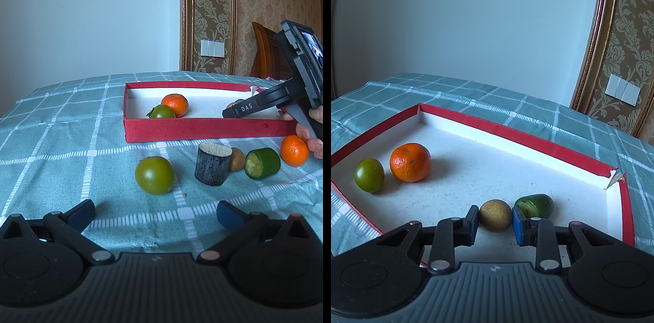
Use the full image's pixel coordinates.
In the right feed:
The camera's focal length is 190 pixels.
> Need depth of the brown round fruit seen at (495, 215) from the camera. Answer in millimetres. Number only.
123
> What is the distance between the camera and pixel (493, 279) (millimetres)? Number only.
49
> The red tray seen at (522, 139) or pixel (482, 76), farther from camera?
pixel (482, 76)
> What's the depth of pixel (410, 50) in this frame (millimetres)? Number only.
664
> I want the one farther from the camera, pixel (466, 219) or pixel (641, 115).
pixel (641, 115)
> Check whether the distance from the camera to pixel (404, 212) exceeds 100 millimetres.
Yes.
